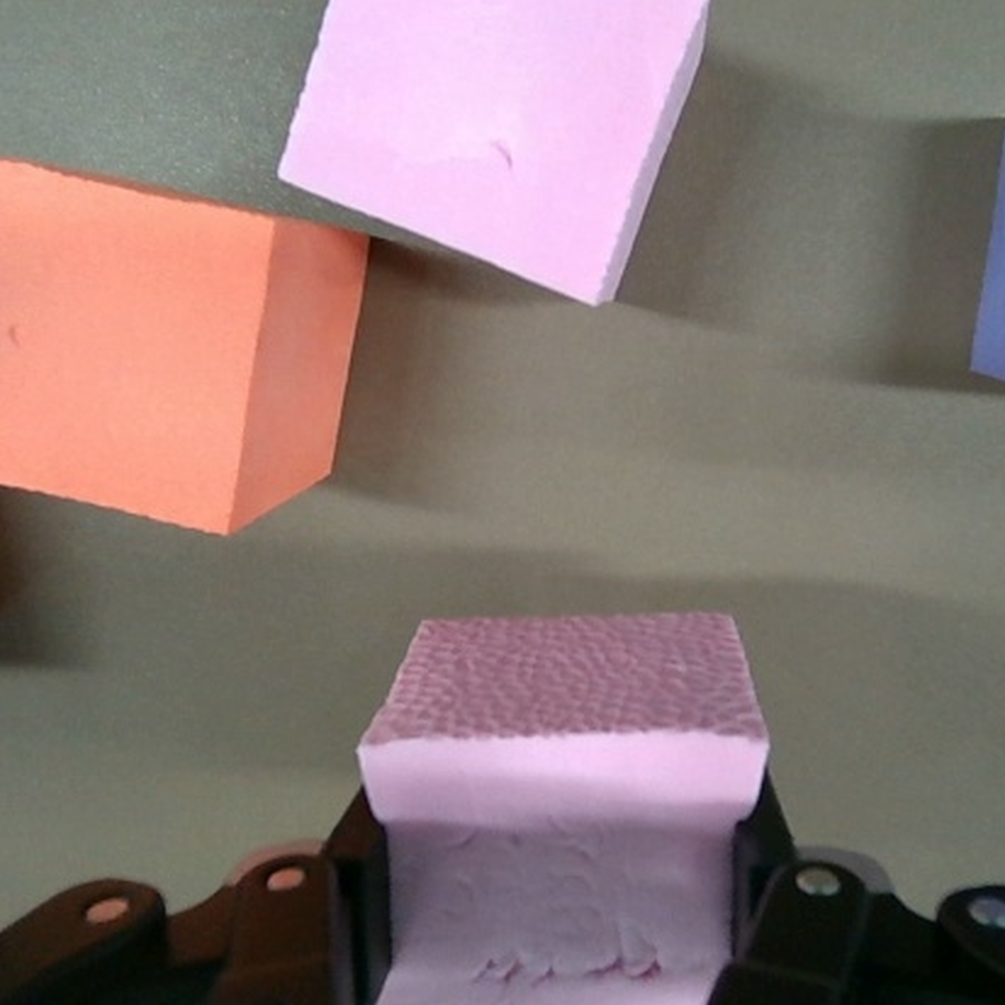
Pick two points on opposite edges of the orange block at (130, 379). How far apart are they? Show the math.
Real size ≈ 6.1 cm
Edge pixels: (106, 505), (168, 193)
Apparent size = √((168 - 106)² + (505 - 193)²) = 318 px
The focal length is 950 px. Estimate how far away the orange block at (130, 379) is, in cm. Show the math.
Distance from the camera = focal length · real size / apparent size = 950 · 6.1 / 318 = 18.2 cm
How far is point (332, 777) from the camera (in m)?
0.260
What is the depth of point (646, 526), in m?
0.243
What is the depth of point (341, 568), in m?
0.247
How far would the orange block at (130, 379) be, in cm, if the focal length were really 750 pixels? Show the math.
Distance from the camera = focal length · real size / apparent size = 750 · 6.1 / 318 = 14.4 cm
